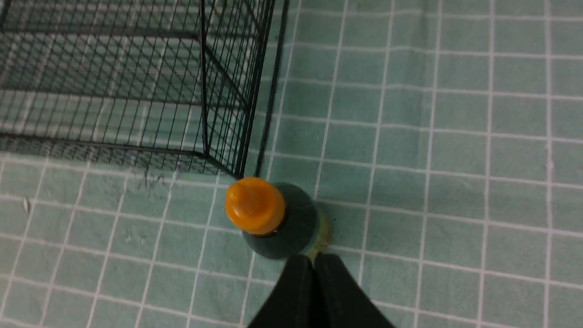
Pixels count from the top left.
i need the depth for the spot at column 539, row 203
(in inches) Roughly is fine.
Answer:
Depth: 15 inches.
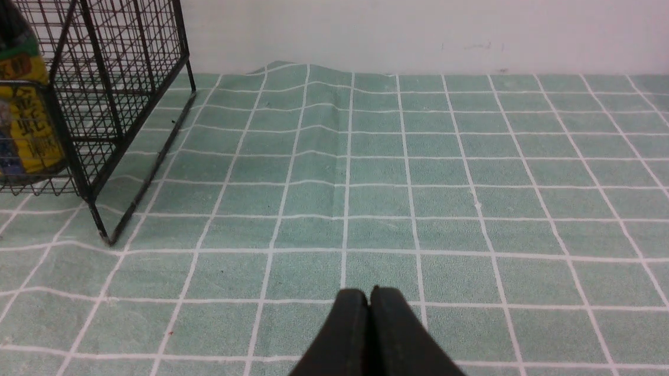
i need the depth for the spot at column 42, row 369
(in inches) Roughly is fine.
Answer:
Depth: 11 inches.
